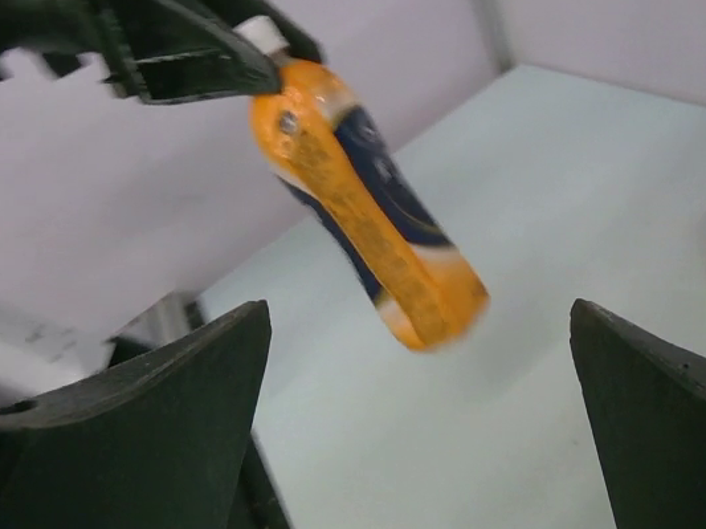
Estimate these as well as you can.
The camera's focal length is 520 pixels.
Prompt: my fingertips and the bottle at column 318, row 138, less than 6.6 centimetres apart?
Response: No

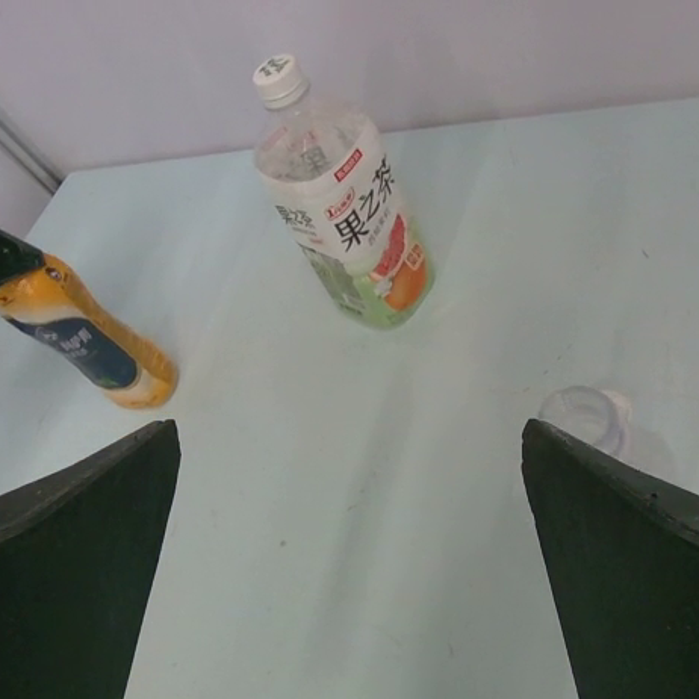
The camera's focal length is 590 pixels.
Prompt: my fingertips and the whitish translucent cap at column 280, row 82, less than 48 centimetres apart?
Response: Yes

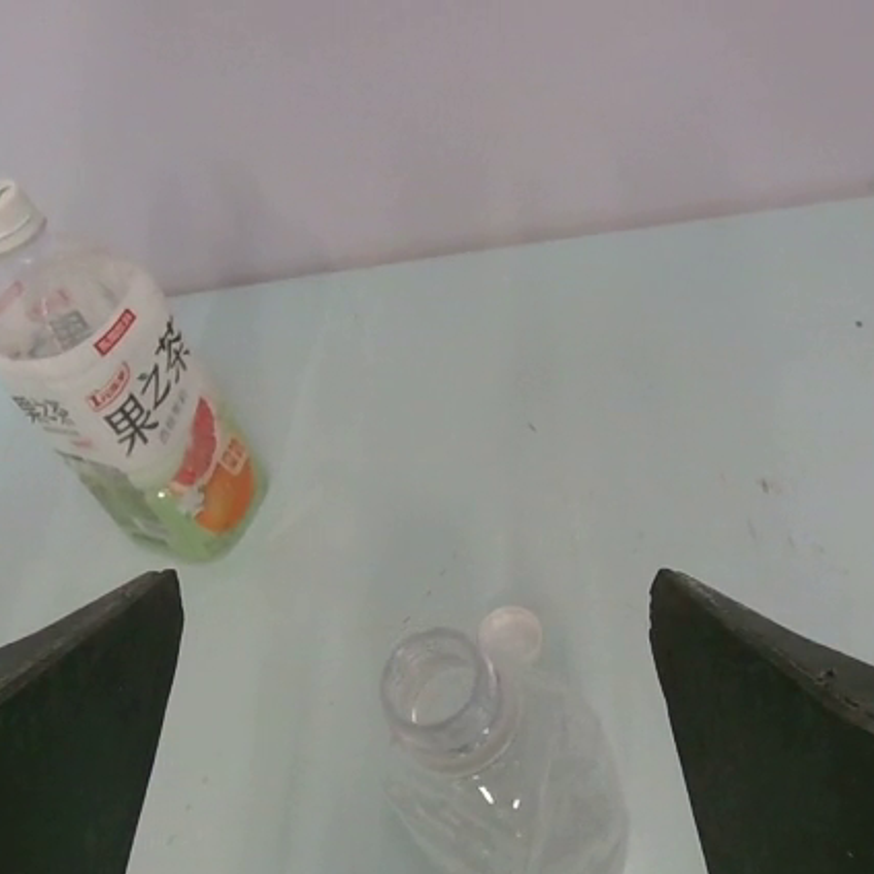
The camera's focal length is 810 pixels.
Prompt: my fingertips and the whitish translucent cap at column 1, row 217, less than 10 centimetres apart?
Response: No

